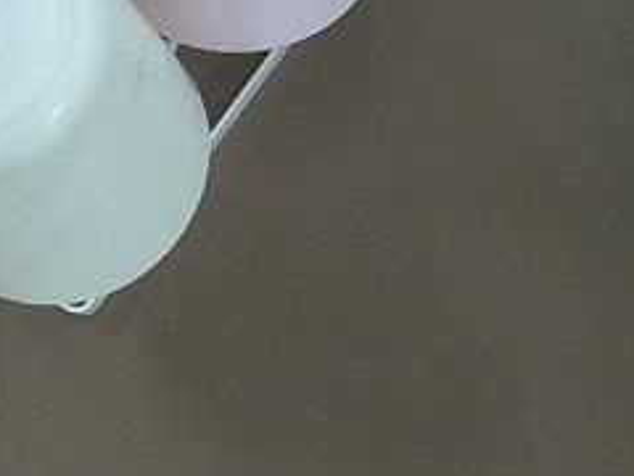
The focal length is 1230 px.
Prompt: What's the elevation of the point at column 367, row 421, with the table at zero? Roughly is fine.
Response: 0 centimetres

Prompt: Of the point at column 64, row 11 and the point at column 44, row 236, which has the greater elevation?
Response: the point at column 64, row 11

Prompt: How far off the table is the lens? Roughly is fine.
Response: 38 centimetres

